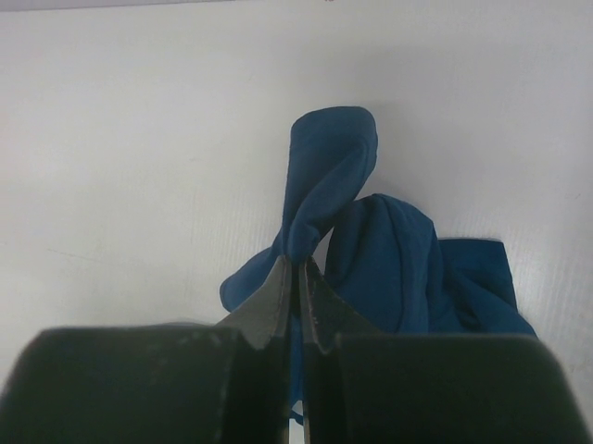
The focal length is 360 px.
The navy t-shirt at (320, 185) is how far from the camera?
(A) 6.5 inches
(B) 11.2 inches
(A)
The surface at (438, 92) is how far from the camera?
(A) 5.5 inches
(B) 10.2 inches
(B)
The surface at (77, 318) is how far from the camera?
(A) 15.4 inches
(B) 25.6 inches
(A)
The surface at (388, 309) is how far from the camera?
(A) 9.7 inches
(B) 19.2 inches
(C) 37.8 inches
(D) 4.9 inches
(A)
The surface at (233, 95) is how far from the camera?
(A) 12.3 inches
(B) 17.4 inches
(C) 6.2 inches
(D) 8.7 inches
(A)
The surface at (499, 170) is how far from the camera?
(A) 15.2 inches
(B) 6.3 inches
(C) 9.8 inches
(C)
